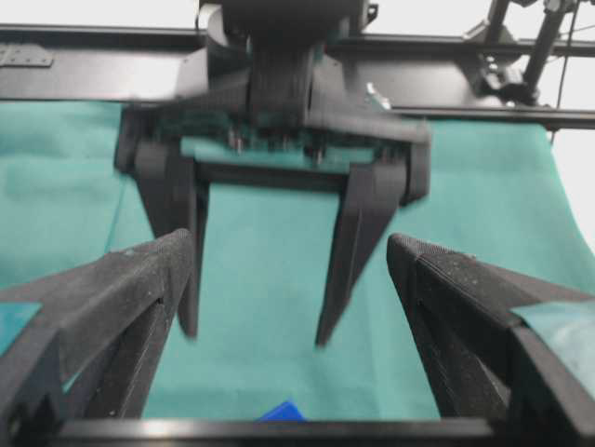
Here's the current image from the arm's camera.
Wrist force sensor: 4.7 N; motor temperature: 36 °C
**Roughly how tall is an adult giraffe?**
An adult giraffe is usually about 4.5 to 5.5 metres tall.

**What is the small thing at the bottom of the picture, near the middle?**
A blue object, perhaps a block

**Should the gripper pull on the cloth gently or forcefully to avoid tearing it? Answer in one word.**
Gently

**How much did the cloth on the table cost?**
The photo can't tell us.

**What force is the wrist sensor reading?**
4.7 N

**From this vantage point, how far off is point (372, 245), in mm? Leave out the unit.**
239

